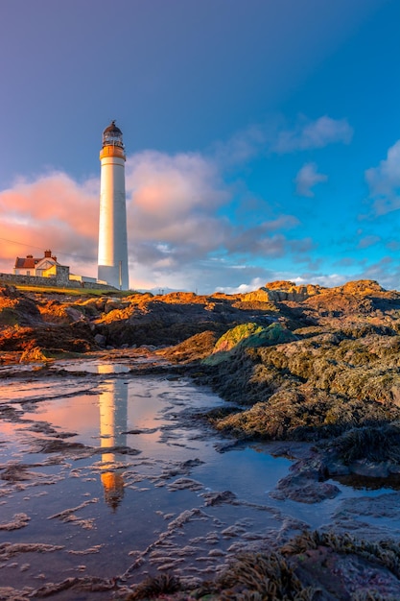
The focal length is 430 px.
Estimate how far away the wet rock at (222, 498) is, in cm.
402.3
